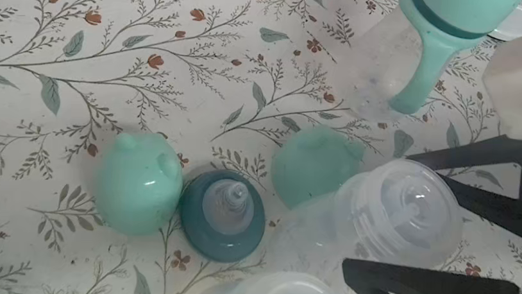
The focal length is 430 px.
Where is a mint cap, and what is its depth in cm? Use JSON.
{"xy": [136, 184], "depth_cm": 28.7}
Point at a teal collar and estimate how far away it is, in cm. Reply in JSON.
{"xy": [224, 214], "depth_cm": 30.7}
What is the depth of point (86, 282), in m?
0.297
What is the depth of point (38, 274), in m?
0.293
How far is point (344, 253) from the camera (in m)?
0.233
